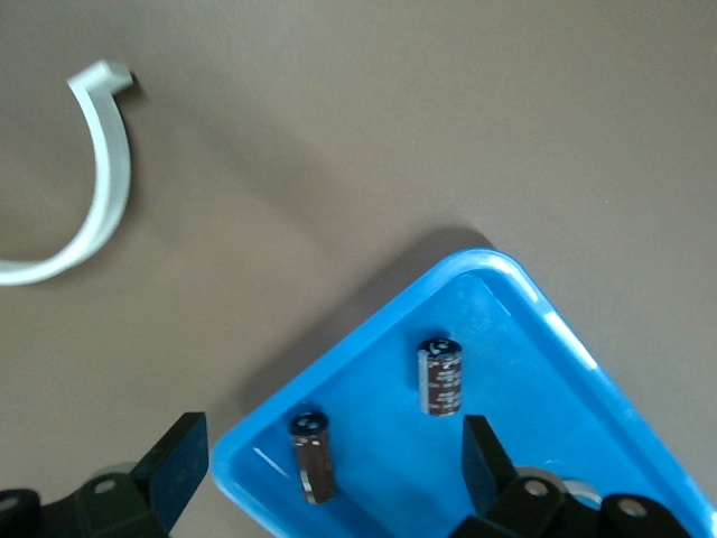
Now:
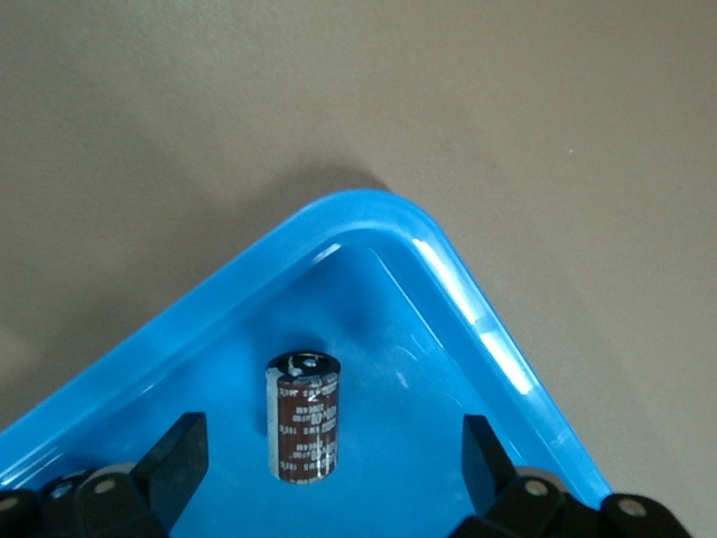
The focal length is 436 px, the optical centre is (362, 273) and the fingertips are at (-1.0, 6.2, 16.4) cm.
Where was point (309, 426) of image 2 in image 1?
[446, 382]
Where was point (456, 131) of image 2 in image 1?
[531, 203]
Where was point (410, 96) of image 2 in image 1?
[499, 186]
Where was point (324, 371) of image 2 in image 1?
[453, 350]
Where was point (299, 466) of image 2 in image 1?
[441, 406]
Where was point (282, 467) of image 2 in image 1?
[431, 407]
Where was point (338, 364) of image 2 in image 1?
[460, 346]
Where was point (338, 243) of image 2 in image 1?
[459, 278]
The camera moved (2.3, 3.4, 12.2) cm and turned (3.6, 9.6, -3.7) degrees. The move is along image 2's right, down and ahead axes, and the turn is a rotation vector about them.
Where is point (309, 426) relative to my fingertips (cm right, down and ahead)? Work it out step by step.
Same point in image 1: (446, 382)
Lens distortion: small
Corrected for the turn = (446, 382) rotated by (-3.6, -9.6, 3.7) degrees = (365, 412)
Shift in x = 365 - 309 = 56 px
Pixels from centre = 365 - 362 = 3 px
Depth = (focal length · move right - pixels from centre · move ahead) / shift = (436 · 2.3 - 3 · 12.2) / 56 = (1002.8 - 36.6) / 56 = 966.2 / 56 = 17.3 cm
Right of the camera = (x - centre x) · depth / focal length = (309 - 362) · 17.3 / 436 = -2.1 cm
Down from the camera = (y - centre y) · depth / focal length = (426 - 273) · 17.3 / 436 = 6.1 cm
From the fingertips = (right, down, depth) - fingertips = (-2.1, 6.1, 17.3) - (-1.0, 6.2, 16.4) = (-1.1, -0.1, 0.9) cm
Between the fingers? maybe
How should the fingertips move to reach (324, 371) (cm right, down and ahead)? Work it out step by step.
Same point in image 1: (453, 350)
Lens distortion: small
Corrected for the turn = (453, 350) rotated by (-3.6, -9.6, 3.7) degrees = (373, 380)
Shift in x = 373 - 324 = 49 px
Pixels from centre = 373 - 362 = 11 px
Depth = (focal length · move right - pixels from centre · move ahead) / shift = (436 · 2.3 - 11 · 12.2) / 49 = (1002.8 - 134.2) / 49 = 868.6 / 49 = 17.7 cm
Right of the camera = (x - centre x) · depth / focal length = (324 - 362) · 17.7 / 436 = -1.5 cm
Down from the camera = (y - centre y) · depth / focal length = (371 - 273) · 17.7 / 436 = 4.0 cm
From the fingertips = (right, down, depth) - fingertips = (-1.5, 4.0, 17.7) - (-1.0, 6.2, 16.4) = (-0.5, -2.2, 1.3) cm
Between the fingers? no
